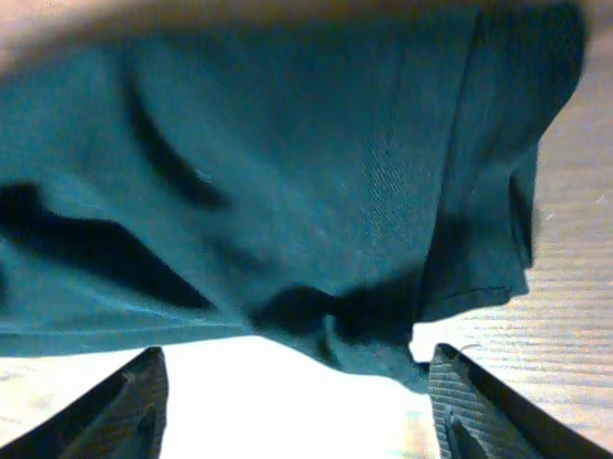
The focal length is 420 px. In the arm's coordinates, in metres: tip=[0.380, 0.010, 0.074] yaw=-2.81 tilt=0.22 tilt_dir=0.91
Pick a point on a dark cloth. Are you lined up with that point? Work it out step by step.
Dark cloth: at (211, 184)
Spot straight below the gripper: (325, 250)
Gap right in the image ≈ -0.038 m
Gap up in the image ≈ 0.022 m
Image right, in the arm's axes = (cos(yaw), sin(yaw)) = (cos(-2.81), sin(-2.81)) = (-0.946, -0.326)
Image up, in the arm's axes = (-sin(yaw), cos(yaw)) = (0.326, -0.946)
Move = gap right · image right + gap up · image up = -0.038 · (-0.946, -0.326) + 0.022 · (0.326, -0.946) = (0.043, -0.008) m
Goal = tip + move = (0.380, 0.010) + (0.043, -0.008) = (0.423, 0.002) m
Distance to move = √(0.043² + (-0.008)²) = 0.044 m
Lined up (within 0.02 m)? 0.044 ≥ 0.02, so no
